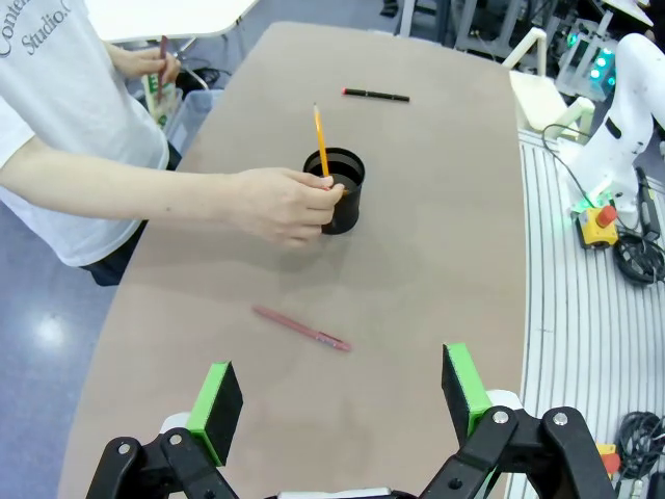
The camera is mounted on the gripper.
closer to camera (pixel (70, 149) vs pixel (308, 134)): Pixel (70, 149).
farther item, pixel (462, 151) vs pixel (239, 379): Pixel (462, 151).
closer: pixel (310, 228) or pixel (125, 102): Pixel (310, 228).
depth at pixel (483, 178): 0.619m.
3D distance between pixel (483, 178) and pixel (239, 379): 0.511m.
